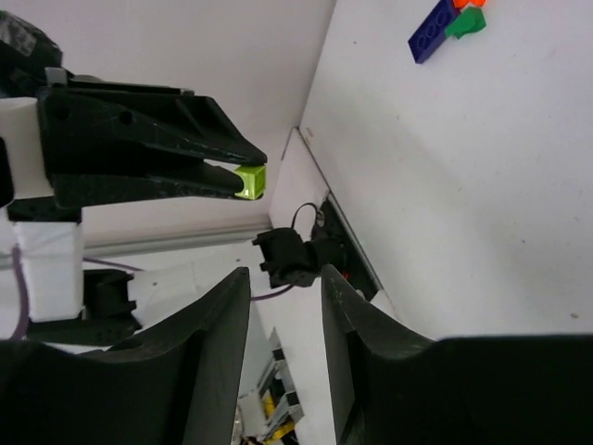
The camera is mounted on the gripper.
In what sideways direction, relative to this photo, does the blue brick located at (429, 37) have to be moved to line up with the gripper? left
gripper left of the green brick located at (252, 175)? Answer yes or no. no
To be at the green brick located at (252, 175), must the blue brick located at (429, 37) go farther from the camera or closer to it? closer
In the picture, does the path from the green brick located at (252, 175) to the blue brick located at (429, 37) go down or up? up
